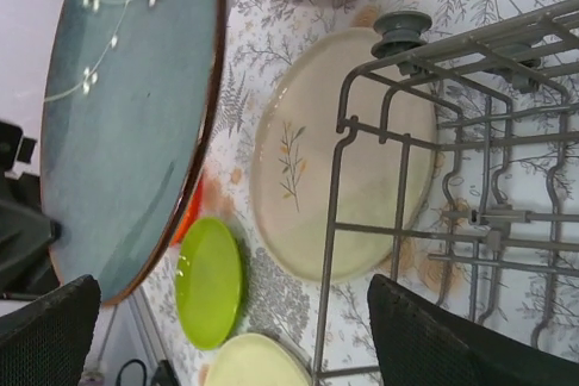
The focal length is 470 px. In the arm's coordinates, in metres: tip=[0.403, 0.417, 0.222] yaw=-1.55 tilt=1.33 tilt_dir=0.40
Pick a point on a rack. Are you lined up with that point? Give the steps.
Rack: pixel (520, 81)
Spot straight below the gripper: (532, 308)
Gap right in the image ~ 0.029 m (measured in the arm's xy plane; from this camera angle, the point appears left of the landing spot)
Gap up in the image ~ 0.109 m
Image right, in the arm's axes = (cos(yaw), sin(yaw)) = (cos(-1.55), sin(-1.55)) = (0.021, -1.000)
Image up, in the arm's axes = (-sin(yaw), cos(yaw)) = (1.000, 0.021)
Move = gap right * image right + gap up * image up = 0.029 * (0.021, -1.000) + 0.109 * (1.000, 0.021) = (0.110, -0.027) m
Goal = tip + move = (0.403, 0.417) + (0.110, -0.027) = (0.513, 0.390) m
Distance to move = sqrt(0.110**2 + (-0.027)**2) = 0.113 m
Lined up (within 0.02 m)? 0.113 >= 0.02, so no
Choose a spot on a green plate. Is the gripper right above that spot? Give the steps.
Green plate: pixel (207, 278)
Spot straight below the gripper: (532, 308)
Gap right in the image ~ -0.350 m
Gap up in the image ~ 0.057 m
Image right, in the arm's axes = (cos(yaw), sin(yaw)) = (cos(-1.55), sin(-1.55)) = (0.021, -1.000)
Image up, in the arm's axes = (-sin(yaw), cos(yaw)) = (1.000, 0.021)
Move = gap right * image right + gap up * image up = -0.350 * (0.021, -1.000) + 0.057 * (1.000, 0.021) = (0.050, 0.351) m
Goal = tip + move = (0.403, 0.417) + (0.050, 0.351) = (0.453, 0.768) m
Distance to move = sqrt(0.050**2 + 0.351**2) = 0.355 m
Lined up (within 0.02 m)? 0.355 >= 0.02, so no
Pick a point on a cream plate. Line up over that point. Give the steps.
Cream plate: pixel (290, 178)
Spot straight below the gripper: (532, 308)
Gap right in the image ~ -0.189 m
Gap up in the image ~ 0.131 m
Image right, in the arm's axes = (cos(yaw), sin(yaw)) = (cos(-1.55), sin(-1.55)) = (0.021, -1.000)
Image up, in the arm's axes = (-sin(yaw), cos(yaw)) = (1.000, 0.021)
Move = gap right * image right + gap up * image up = -0.189 * (0.021, -1.000) + 0.131 * (1.000, 0.021) = (0.127, 0.192) m
Goal = tip + move = (0.403, 0.417) + (0.127, 0.192) = (0.530, 0.609) m
Distance to move = sqrt(0.127**2 + 0.192**2) = 0.230 m
Lined up to begin with (within 0.02 m)? 0.230 >= 0.02, so no
